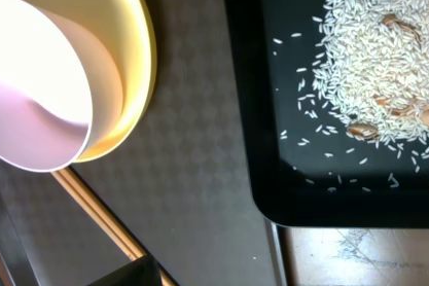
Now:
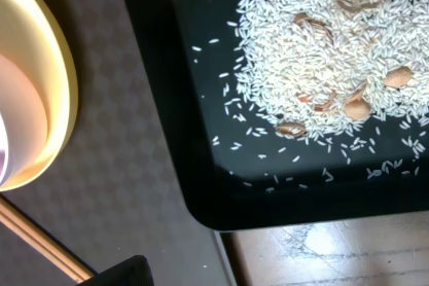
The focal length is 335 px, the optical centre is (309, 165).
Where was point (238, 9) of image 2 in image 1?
[325, 5]
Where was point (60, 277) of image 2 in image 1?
[114, 252]
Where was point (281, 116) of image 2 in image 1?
[354, 117]
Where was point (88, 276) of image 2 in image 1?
[138, 255]
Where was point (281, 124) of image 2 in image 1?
[353, 125]
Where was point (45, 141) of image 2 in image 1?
[120, 116]
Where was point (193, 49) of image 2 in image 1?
[274, 42]
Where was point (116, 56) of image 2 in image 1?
[197, 41]
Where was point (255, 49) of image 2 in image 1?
[337, 47]
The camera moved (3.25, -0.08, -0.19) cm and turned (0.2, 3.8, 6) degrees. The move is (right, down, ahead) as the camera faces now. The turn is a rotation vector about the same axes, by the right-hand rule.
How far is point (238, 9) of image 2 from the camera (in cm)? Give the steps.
Same point in image 1: (325, 5)
Lens distortion: small
Corrected for the turn = (325, 5) rotated by (-0.2, -3.8, -6) degrees = (286, 7)
Disparity in x = 286 − 238 = 48 px
Pixels from centre = 286 − 309 = -23 px
Depth = (focal length × move right − pixels from centre × move ahead) ÷ disparity = (335 × 3.25 − (-23) × (-0.19)) ÷ 48 = (1088.75 − 4.37) ÷ 48 = 1084.38 ÷ 48 = 22.6 cm
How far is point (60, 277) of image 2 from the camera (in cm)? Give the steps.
Same point in image 1: (114, 252)
Lens distortion: small
Corrected for the turn = (114, 252) rotated by (-0.2, -3.8, -6) degrees = (94, 279)
Disparity in x = 94 − 60 = 34 px
Pixels from centre = 94 − 309 = -215 px
Depth = (focal length × move right − pixels from centre × move ahead) ÷ disparity = (335 × 3.25 − (-215) × (-0.19)) ÷ 34 = (1088.75 − 40.85) ÷ 34 = 1047.9 ÷ 34 = 30.8 cm
